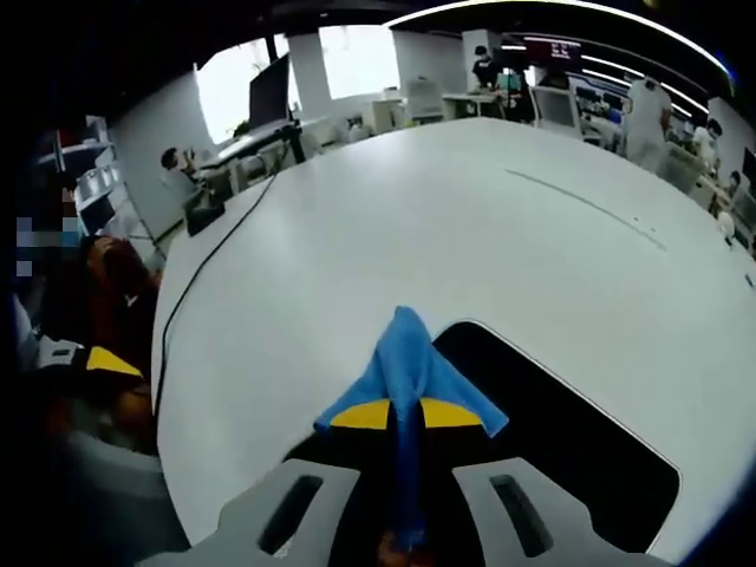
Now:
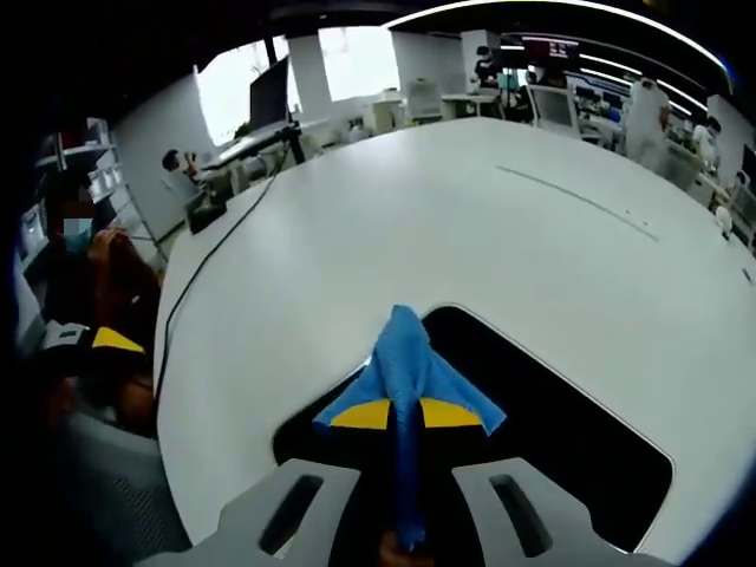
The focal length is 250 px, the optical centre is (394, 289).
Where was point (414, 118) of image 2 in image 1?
[414, 118]
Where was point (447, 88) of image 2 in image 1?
[448, 87]
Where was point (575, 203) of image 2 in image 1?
[579, 207]
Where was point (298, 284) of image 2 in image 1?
[299, 288]
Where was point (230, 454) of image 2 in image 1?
[233, 462]
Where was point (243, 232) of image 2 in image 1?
[243, 233]
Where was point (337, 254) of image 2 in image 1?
[339, 257]
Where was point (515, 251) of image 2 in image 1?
[520, 255]
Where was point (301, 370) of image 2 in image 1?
[304, 377]
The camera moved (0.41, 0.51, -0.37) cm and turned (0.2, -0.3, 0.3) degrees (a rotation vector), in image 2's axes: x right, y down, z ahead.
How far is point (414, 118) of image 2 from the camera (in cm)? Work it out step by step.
Match in image 1: (414, 118)
Lens distortion: too large to triangulate
Depth by eye: about 274.1 cm
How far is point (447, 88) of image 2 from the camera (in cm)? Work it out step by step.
Match in image 1: (448, 87)
Lens distortion: too large to triangulate
Depth by eye: about 405.3 cm
